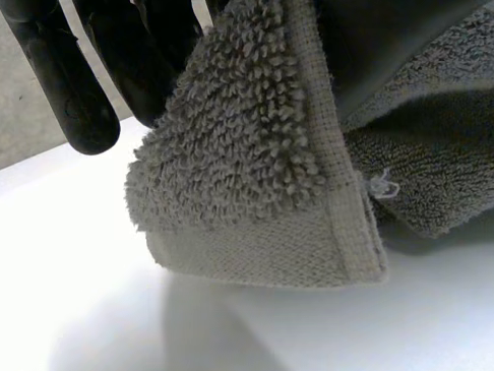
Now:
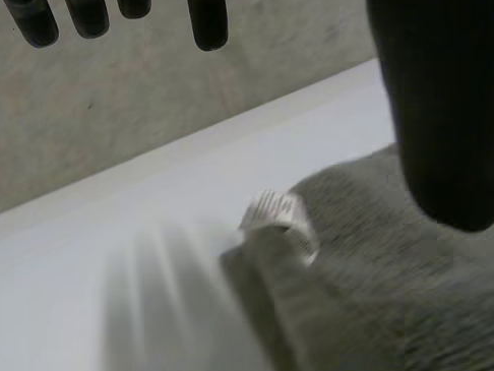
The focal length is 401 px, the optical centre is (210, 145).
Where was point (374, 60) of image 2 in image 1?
hidden
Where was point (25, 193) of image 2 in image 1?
out of view
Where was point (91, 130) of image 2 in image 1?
[23, 119]
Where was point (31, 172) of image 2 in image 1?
out of view
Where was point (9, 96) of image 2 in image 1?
out of view
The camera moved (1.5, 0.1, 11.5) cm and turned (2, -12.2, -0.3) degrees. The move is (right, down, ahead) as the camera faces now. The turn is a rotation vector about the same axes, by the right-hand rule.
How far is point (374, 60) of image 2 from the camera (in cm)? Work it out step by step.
Same point in image 1: hidden, so can't triangulate
Depth ~ 69.4 cm
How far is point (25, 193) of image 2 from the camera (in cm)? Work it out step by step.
Same point in image 1: out of view, so can't triangulate
Depth ~ 60.1 cm
